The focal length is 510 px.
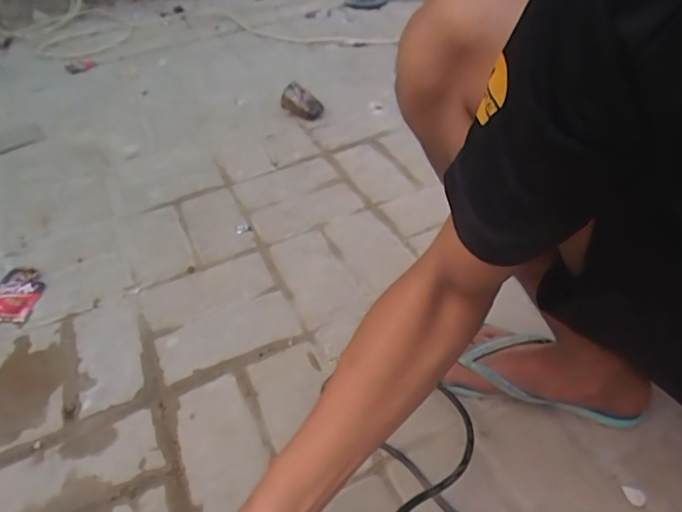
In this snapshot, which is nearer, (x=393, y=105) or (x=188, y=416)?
(x=188, y=416)

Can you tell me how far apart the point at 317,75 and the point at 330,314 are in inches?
26.83

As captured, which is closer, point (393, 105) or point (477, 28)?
point (477, 28)

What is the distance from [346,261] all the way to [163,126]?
626mm

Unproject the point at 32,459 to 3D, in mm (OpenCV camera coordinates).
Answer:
(-363, 241, 598)

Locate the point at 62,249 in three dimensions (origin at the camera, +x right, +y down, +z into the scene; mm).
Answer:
(-474, -11, 865)

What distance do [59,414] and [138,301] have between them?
193 millimetres

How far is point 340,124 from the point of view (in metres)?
1.09

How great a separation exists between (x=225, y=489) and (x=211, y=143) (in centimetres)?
72.9

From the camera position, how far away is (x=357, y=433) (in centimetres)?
37.6

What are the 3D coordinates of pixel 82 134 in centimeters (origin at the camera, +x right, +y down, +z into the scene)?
(-57.5, -27.1, 113.2)

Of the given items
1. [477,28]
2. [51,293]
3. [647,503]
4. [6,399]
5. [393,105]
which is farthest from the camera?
[393,105]

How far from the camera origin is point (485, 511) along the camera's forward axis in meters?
0.52

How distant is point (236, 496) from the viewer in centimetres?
56.0

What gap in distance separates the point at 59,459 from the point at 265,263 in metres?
0.38

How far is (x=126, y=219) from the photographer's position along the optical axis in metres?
0.93

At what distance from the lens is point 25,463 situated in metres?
0.59

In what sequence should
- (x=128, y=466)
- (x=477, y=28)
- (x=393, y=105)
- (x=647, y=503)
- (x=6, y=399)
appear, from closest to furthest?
(x=477, y=28)
(x=647, y=503)
(x=128, y=466)
(x=6, y=399)
(x=393, y=105)

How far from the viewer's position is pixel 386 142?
3.375 feet

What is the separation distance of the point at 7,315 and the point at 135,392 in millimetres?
272

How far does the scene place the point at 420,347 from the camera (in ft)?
1.29

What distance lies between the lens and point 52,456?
60.1 centimetres
